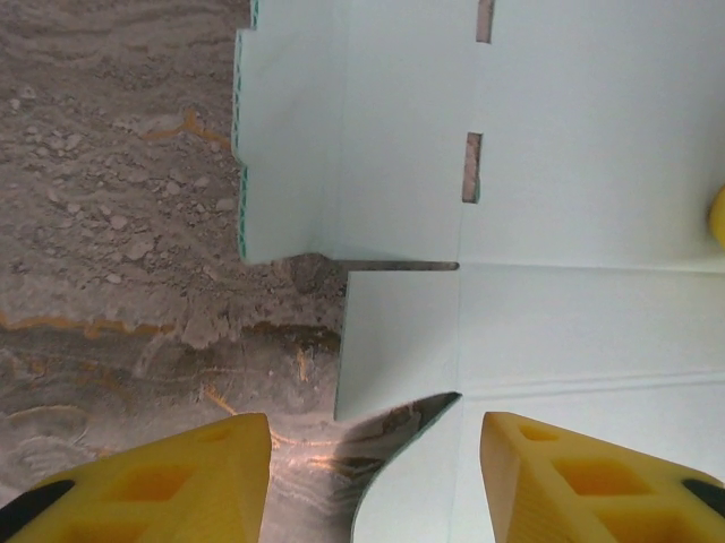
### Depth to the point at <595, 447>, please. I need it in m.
0.072 metres

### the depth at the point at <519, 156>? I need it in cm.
13.5 centimetres

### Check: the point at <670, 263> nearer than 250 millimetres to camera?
yes

